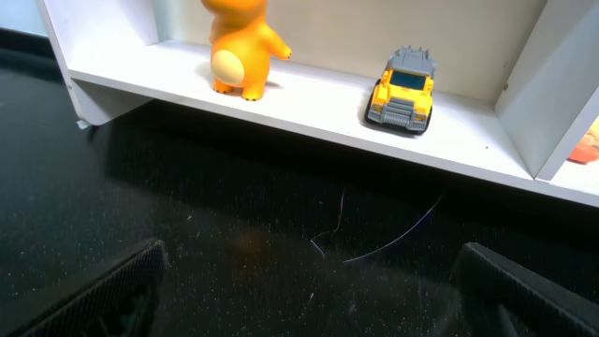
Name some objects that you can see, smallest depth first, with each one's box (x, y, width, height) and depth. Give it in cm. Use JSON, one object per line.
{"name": "white shelf", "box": [550, 161, 49, 37], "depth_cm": 27.6}
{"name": "yellow toy truck", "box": [364, 46, 72, 89], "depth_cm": 28.3}
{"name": "orange dinosaur figurine", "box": [202, 0, 89, 101], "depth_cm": 30.8}
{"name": "white shelf", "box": [68, 40, 464, 146], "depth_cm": 32.1}

